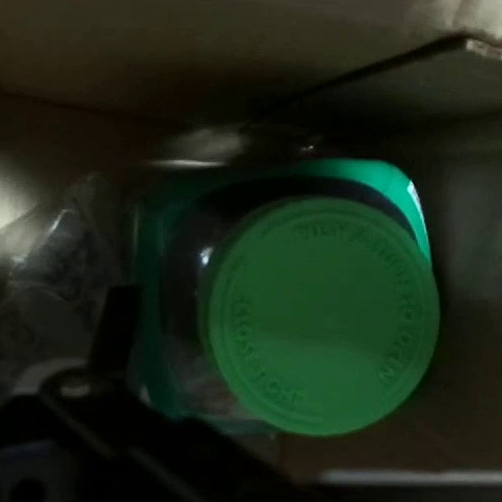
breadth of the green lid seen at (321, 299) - 56 millimetres.
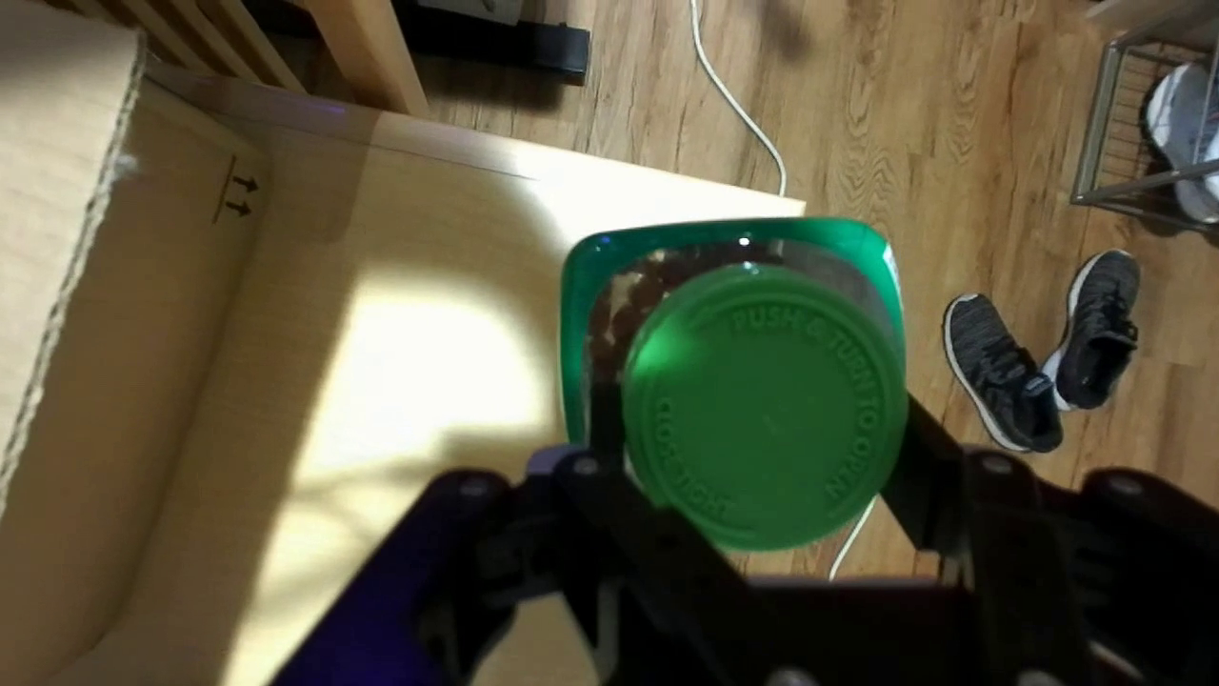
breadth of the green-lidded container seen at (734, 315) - 79 millimetres.
